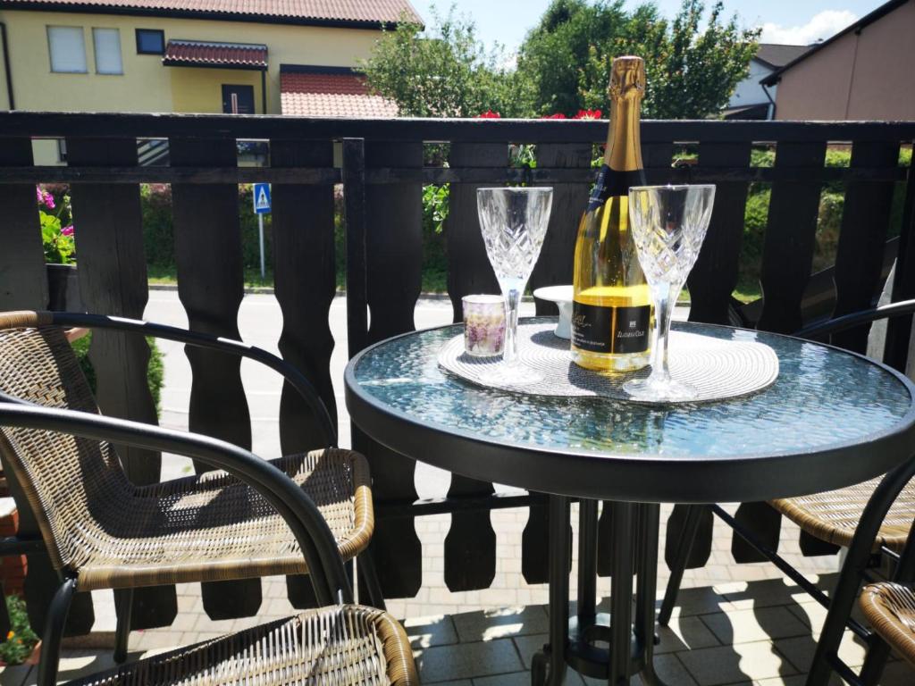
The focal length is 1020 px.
**Question:** I'd like to know how much farther the spot at [364, 204] is than the woven round placemat located at [573, 380] from where the camera is. (in metres) Number only.
**Answer:** 0.414

**Question:** In this image, which is closer: the crystal wine glass located at [667, 269] or the chair seat located at [221, 525]?
**Answer:** crystal wine glass

**Question:** How far is the champagne bottle from me, looking through this camera (metres)? Number only.
**Answer:** 1.198

**Question:** distance from camera to the glass votive candle holder (metres)? Number only.
**Answer:** 1.173

**Question:** Estimate how far from the lens the spot at [575, 154] is. (in metres) Number only.
**Answer:** 1.559

**Question:** Checking: how far is the spot at [143, 570] from my camera right now (metres)? Number only.
**Answer:** 1.096

